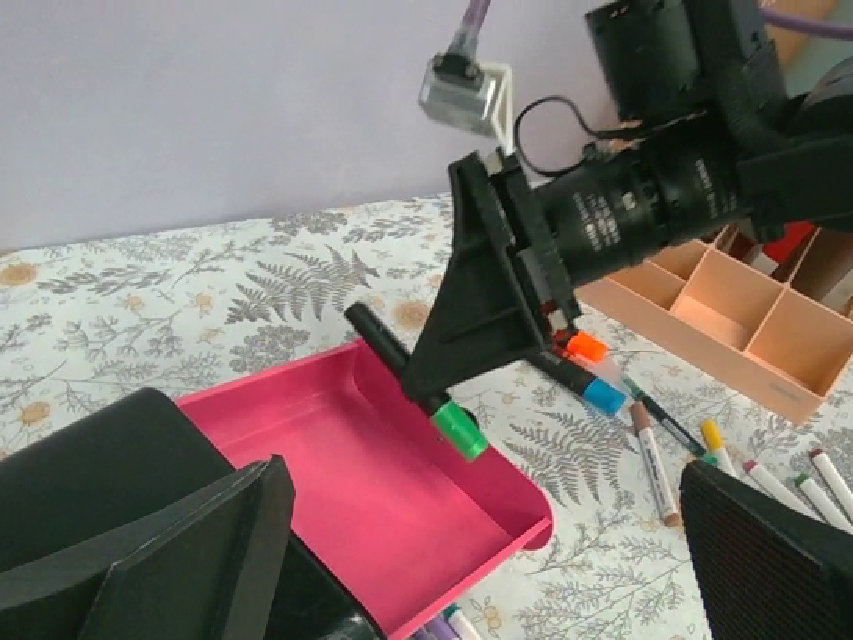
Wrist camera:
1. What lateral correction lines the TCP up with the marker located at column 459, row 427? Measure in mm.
Left: 16 mm
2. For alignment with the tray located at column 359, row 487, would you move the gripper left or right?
Left
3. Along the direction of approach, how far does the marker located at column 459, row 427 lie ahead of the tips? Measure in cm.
14 cm
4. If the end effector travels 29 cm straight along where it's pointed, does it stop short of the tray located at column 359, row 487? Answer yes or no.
No
